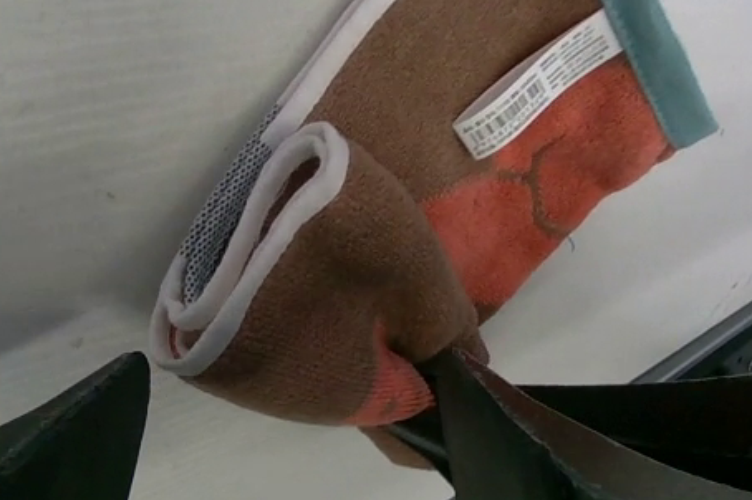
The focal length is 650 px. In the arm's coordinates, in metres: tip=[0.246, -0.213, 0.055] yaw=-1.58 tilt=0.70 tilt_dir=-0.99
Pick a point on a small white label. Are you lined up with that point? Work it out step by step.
Small white label: pixel (535, 83)
Spot straight below the gripper: (274, 338)
Gap right in the picture ≈ 0.106 m
Gap up in the picture ≈ 0.044 m
Picture right, in the arm's axes = (cos(yaw), sin(yaw)) = (cos(-1.58), sin(-1.58)) = (-0.009, -1.000)
Picture up, in the arm's axes = (-sin(yaw), cos(yaw)) = (1.000, -0.009)
Move = gap right × picture right + gap up × picture up = 0.106 × (-0.009, -1.000) + 0.044 × (1.000, -0.009) = (0.043, -0.106) m
Target = tip + move = (0.246, -0.213) + (0.043, -0.106) = (0.289, -0.319) m
Length of the move = √(0.043² + (-0.106)²) = 0.114 m
Lined up (within 0.02 m)? 0.114 ≥ 0.02, so no
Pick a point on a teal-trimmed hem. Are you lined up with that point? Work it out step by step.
Teal-trimmed hem: pixel (668, 70)
Spot straight below the gripper: (274, 338)
Gap right in the picture ≈ 0.171 m
Gap up in the picture ≈ 0.043 m
Picture right, in the arm's axes = (cos(yaw), sin(yaw)) = (cos(-1.58), sin(-1.58)) = (-0.009, -1.000)
Picture up, in the arm's axes = (-sin(yaw), cos(yaw)) = (1.000, -0.009)
Move = gap right × picture right + gap up × picture up = 0.171 × (-0.009, -1.000) + 0.043 × (1.000, -0.009) = (0.041, -0.171) m
Target = tip + move = (0.246, -0.213) + (0.041, -0.171) = (0.287, -0.384) m
Length of the move = √(0.041² + (-0.171)²) = 0.176 m
Lined up (within 0.02 m)? 0.176 ≥ 0.02, so no
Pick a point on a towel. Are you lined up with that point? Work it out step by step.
Towel: pixel (457, 125)
Spot straight below the gripper: (274, 338)
Gap right in the picture ≈ 0.079 m
Gap up in the picture ≈ 0.034 m
Picture right, in the arm's axes = (cos(yaw), sin(yaw)) = (cos(-1.58), sin(-1.58)) = (-0.009, -1.000)
Picture up, in the arm's axes = (-sin(yaw), cos(yaw)) = (1.000, -0.009)
Move = gap right × picture right + gap up × picture up = 0.079 × (-0.009, -1.000) + 0.034 × (1.000, -0.009) = (0.033, -0.079) m
Target = tip + move = (0.246, -0.213) + (0.033, -0.079) = (0.279, -0.292) m
Length of the move = √(0.033² + (-0.079)²) = 0.086 m
Lined up (within 0.02 m)? 0.086 ≥ 0.02, so no
